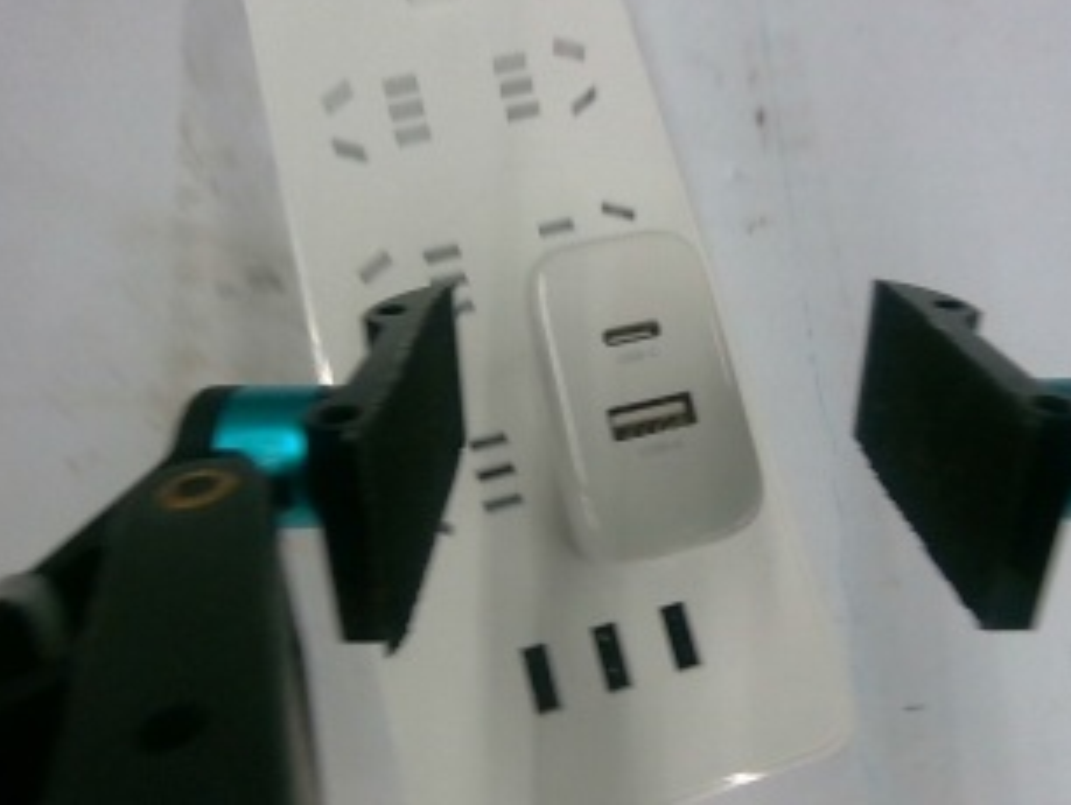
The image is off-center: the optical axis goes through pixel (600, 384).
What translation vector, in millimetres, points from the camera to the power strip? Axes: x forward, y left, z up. (146, 1, -57)
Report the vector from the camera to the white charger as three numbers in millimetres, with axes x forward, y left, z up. (156, -12, -18)
